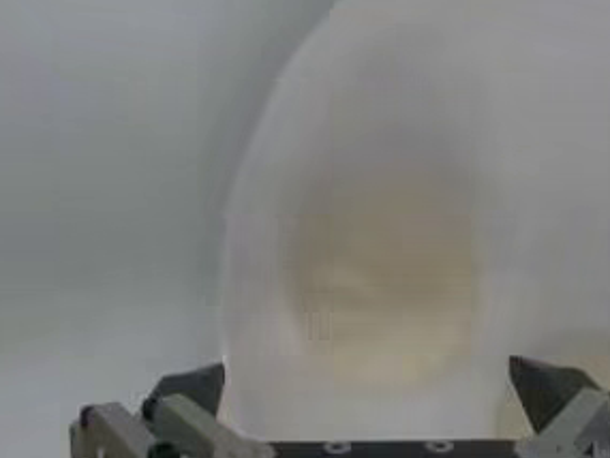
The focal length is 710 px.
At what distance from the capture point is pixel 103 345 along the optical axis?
0.926 ft

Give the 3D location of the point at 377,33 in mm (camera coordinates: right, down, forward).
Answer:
(28, -76, 270)

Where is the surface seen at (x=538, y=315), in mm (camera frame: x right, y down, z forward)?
(103, 38, 305)

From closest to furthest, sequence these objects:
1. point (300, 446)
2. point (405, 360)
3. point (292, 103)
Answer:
point (300, 446) < point (292, 103) < point (405, 360)

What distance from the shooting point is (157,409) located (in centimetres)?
18.0

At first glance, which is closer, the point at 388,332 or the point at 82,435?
the point at 82,435

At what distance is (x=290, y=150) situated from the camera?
269mm

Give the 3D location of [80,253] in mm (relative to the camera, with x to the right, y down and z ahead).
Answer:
(-87, 9, 280)

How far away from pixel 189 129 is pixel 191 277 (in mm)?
59

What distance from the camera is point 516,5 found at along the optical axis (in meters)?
0.284

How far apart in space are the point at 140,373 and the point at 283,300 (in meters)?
0.065

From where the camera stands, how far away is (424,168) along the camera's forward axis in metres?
0.291

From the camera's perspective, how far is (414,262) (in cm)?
29.3

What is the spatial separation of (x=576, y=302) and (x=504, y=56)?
113 mm

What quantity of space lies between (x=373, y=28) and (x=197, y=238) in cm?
10.8

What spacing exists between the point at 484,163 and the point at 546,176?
0.030m

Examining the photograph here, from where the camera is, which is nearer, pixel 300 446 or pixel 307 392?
pixel 300 446

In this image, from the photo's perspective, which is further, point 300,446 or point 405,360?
point 405,360

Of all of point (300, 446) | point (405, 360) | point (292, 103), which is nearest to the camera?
point (300, 446)

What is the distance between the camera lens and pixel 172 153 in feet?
0.928

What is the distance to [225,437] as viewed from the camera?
6.45 inches

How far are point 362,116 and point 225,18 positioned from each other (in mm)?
68

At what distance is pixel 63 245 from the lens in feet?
0.914
